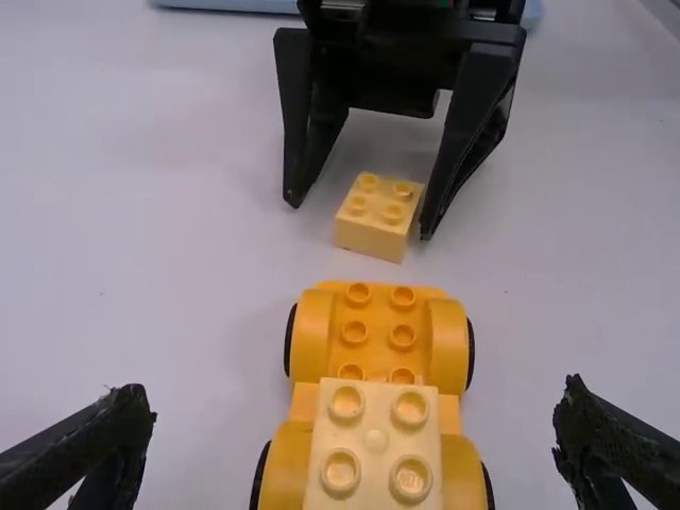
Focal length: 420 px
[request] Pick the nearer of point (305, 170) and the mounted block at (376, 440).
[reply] Measured from the camera, the closer of point (305, 170) and the mounted block at (376, 440) is the mounted block at (376, 440).
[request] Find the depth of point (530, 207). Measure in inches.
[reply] Along the camera's viewing axis, point (530, 207) is 8.5 in out.
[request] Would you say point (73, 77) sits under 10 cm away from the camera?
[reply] nope
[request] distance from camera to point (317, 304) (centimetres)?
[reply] The distance between the lens and point (317, 304) is 13.8 cm.
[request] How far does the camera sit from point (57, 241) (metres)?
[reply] Point (57, 241) lies at roughly 0.195 m from the camera.
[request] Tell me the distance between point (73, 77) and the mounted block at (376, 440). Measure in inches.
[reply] Measured in 3D, the distance from point (73, 77) to the mounted block at (376, 440) is 13.5 in.
